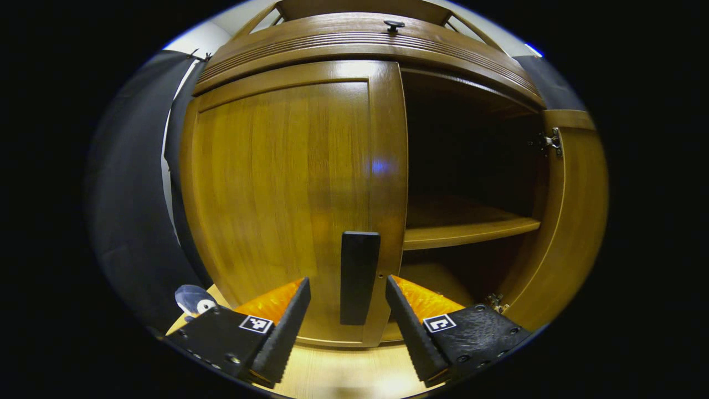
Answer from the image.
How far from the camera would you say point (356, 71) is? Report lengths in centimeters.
Roughly 11.3 cm from the viewpoint.

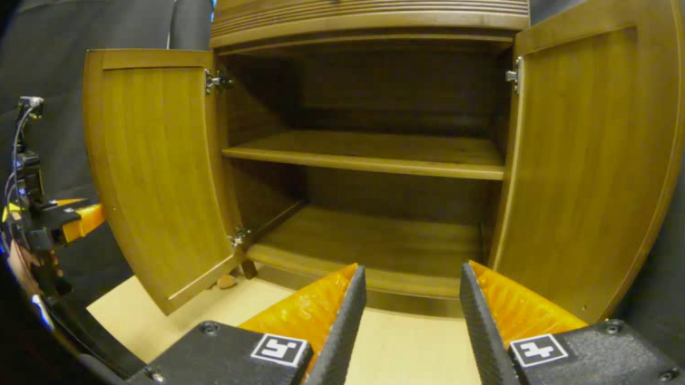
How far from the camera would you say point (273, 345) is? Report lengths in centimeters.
Roughly 7.9 cm from the viewpoint.

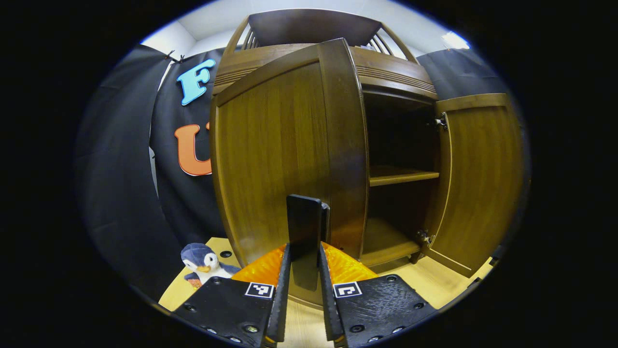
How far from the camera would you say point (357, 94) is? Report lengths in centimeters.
Roughly 9.7 cm from the viewpoint.

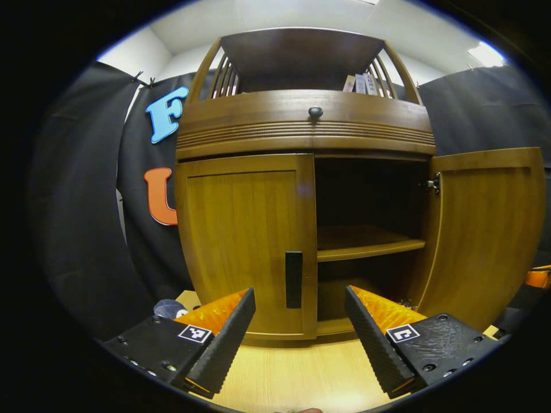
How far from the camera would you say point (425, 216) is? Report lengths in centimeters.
Roughly 28.7 cm from the viewpoint.

